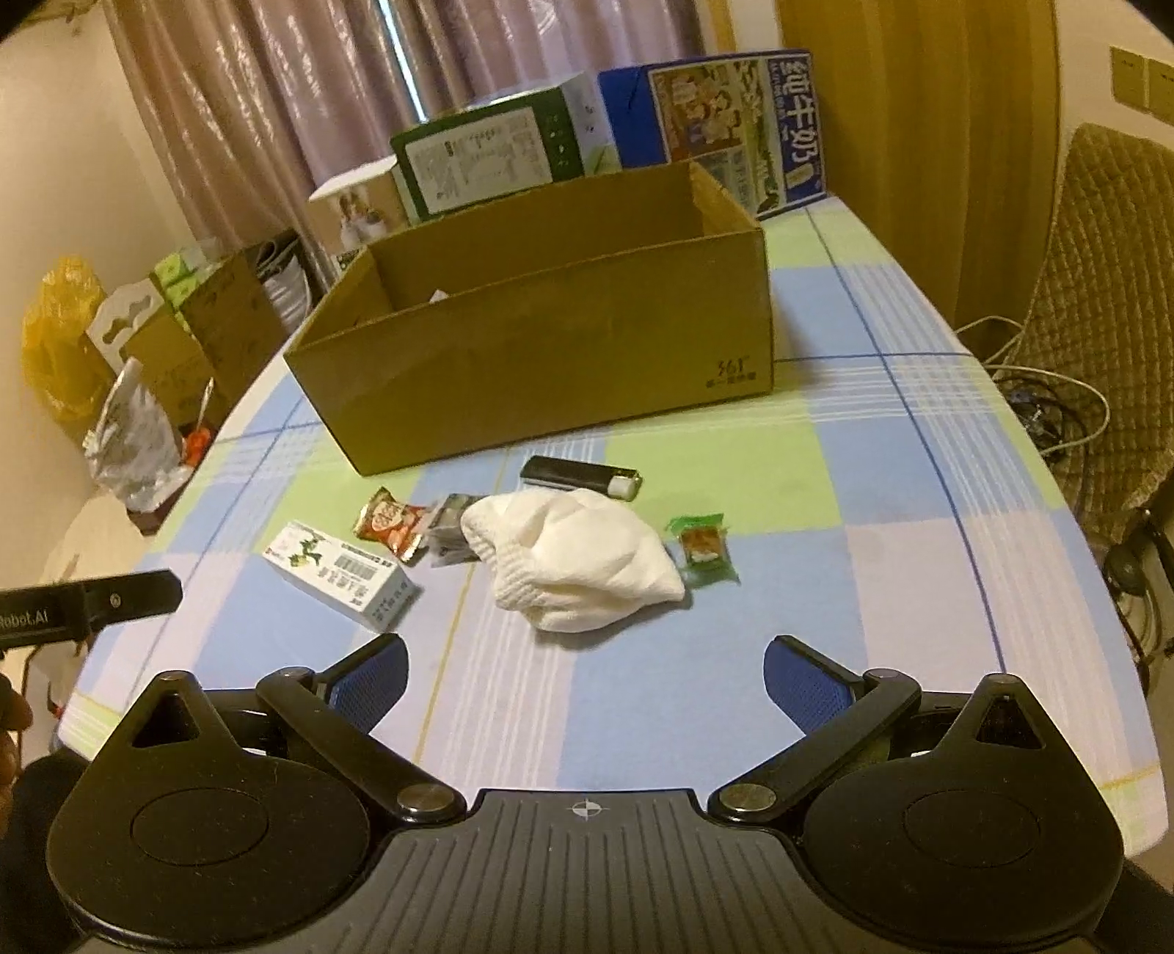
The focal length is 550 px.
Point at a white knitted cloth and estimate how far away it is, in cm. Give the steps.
Pixel: (572, 561)
Edges: (494, 578), (648, 526)
Size in the image = √((648 − 494)² + (578 − 526)²) = 163 px
Real size ≈ 8.6 cm
Distance = focal length × real size / size in the image = 550 × 8.6 / 163 = 29.0 cm
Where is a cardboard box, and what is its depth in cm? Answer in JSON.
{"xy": [617, 296], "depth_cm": 32.4}
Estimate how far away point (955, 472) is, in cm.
29.9
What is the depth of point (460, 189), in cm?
53.2
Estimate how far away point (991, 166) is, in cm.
57.5
